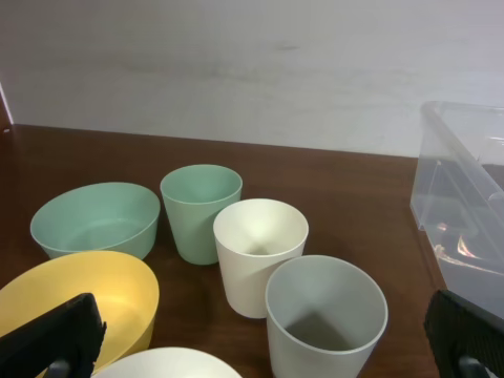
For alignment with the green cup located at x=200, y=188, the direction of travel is left.
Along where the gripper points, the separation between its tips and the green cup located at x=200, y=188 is 263mm.
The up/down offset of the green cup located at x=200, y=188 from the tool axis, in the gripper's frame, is 90mm down.
